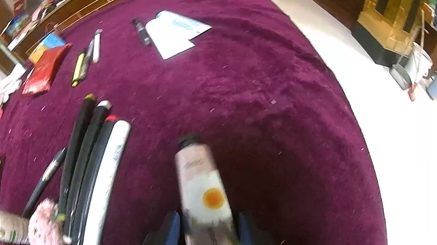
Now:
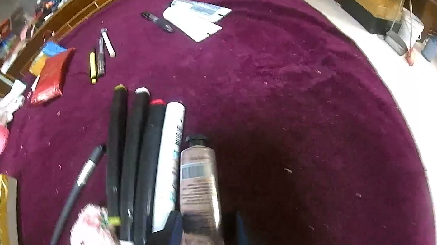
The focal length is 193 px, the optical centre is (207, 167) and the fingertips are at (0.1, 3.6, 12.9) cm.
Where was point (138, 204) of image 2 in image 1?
[78, 206]
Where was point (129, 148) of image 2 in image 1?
[81, 158]
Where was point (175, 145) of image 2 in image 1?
[114, 161]
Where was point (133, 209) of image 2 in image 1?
[75, 210]
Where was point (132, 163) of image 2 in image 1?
[80, 170]
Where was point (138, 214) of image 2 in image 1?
[77, 214]
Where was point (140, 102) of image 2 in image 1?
[98, 116]
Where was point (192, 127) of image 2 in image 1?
[133, 147]
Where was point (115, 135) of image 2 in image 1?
[75, 143]
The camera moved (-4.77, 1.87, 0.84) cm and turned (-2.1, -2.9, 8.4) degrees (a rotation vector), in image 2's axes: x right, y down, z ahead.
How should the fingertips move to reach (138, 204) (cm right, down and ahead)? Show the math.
In image 1: (78, 206)
Lens distortion: too large to triangulate
Depth by eye ≈ 13.7 cm
Right of the camera ≈ -5.2 cm
Down from the camera ≈ 2.8 cm
From the fingertips = (right, down, depth) - fingertips = (-5.2, 2.8, 13.7) - (0.1, 3.6, 12.9) = (-5.3, -0.8, 0.8) cm
If I closed now, would that point be between the fingertips? no
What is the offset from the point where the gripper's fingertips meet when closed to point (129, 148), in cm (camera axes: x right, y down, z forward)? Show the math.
In image 1: (81, 158)
Lens distortion: too large to triangulate
Depth by eye ≈ 15.3 cm
Right of the camera ≈ -6.6 cm
Down from the camera ≈ -1.6 cm
From the fingertips = (right, down, depth) - fingertips = (-6.6, -1.6, 15.3) - (0.1, 3.6, 12.9) = (-6.7, -5.2, 2.4) cm
If I closed now, would that point be between the fingertips? no
